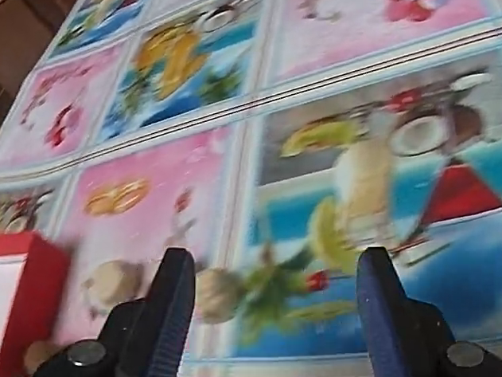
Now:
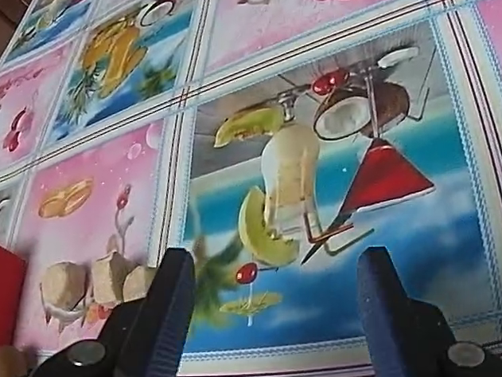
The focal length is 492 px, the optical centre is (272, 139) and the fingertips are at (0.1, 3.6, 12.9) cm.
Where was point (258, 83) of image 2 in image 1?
[331, 96]
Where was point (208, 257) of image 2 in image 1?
[277, 263]
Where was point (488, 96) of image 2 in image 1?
out of view
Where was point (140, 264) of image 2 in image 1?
[203, 267]
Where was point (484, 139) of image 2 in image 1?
out of view
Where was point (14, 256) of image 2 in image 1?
[57, 251]
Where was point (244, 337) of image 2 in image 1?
[313, 343]
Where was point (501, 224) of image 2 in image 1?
out of view
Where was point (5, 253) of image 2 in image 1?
[49, 247]
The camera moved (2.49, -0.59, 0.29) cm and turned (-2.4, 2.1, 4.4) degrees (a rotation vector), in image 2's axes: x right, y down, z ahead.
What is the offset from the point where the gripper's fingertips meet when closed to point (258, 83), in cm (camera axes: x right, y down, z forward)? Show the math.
Match in image 1: (331, 96)
Lens distortion: small
With the camera's turn undone = (331, 96) rotated by (2.4, -2.1, -4.4) degrees = (309, 72)
Disparity in x = 309 - 258 = 51 px
Pixels from centre = 309 - 272 = 37 px
Depth = (focal length × move right - pixels from centre × move ahead) / disparity = (492 × 2.49 - 37 × 0.29) / 51 = (1225.08 - 10.73) / 51 = 1214.35 / 51 = 23.8 cm
Right of the camera = (x - centre x) × depth / focal length = (258 - 272) × 23.8 / 492 = -0.7 cm
Down from the camera = (y - centre y) × depth / focal length = (83 - 139) × 23.8 / 492 = -2.7 cm
From the fingertips = (right, down, depth) - fingertips = (-0.7, -2.7, 23.8) - (0.1, 3.6, 12.9) = (-0.8, -6.3, 10.9) cm
If I closed now, would that point be between the fingertips? no
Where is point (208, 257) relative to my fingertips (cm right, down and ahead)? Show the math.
Match in image 1: (277, 263)
Lens distortion: small
With the camera's turn undone = (277, 263) rotated by (2.4, -2.1, -4.4) degrees = (268, 241)
Disparity in x = 268 - 208 = 60 px
Pixels from centre = 268 - 272 = -4 px
Depth = (focal length × move right - pixels from centre × move ahead) / disparity = (492 × 2.49 - (-4) × 0.29) / 60 = (1225.08 - (-1.16)) / 60 = 1226.24 / 60 = 20.4 cm
Right of the camera = (x - centre x) × depth / focal length = (208 - 272) × 20.4 / 492 = -2.7 cm
Down from the camera = (y - centre y) × depth / focal length = (257 - 139) × 20.4 / 492 = 4.9 cm
From the fingertips = (right, down, depth) - fingertips = (-2.7, 4.9, 20.4) - (0.1, 3.6, 12.9) = (-2.8, 1.3, 7.5) cm
If I closed now, would that point be between the fingertips? no
